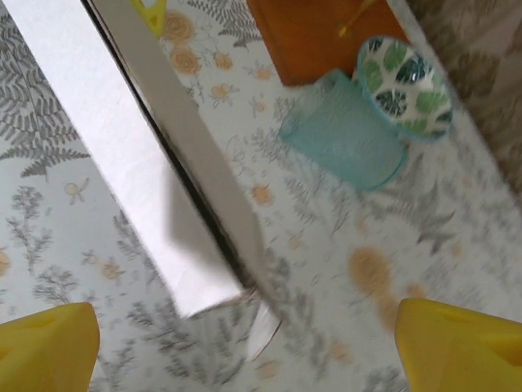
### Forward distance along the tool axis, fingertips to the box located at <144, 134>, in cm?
approximately 4.4 cm

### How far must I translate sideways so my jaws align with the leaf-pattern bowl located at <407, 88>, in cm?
right by 18.8 cm

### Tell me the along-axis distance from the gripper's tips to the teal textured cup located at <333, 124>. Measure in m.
approximately 0.221 m

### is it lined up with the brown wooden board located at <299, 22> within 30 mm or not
no

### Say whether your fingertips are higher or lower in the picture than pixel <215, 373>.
higher

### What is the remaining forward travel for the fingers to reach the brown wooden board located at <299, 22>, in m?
approximately 0.374 m

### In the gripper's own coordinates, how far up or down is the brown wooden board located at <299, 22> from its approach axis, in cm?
up by 4.8 cm

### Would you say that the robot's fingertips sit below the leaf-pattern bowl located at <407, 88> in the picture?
yes

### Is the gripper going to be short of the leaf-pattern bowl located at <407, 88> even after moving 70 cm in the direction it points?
no

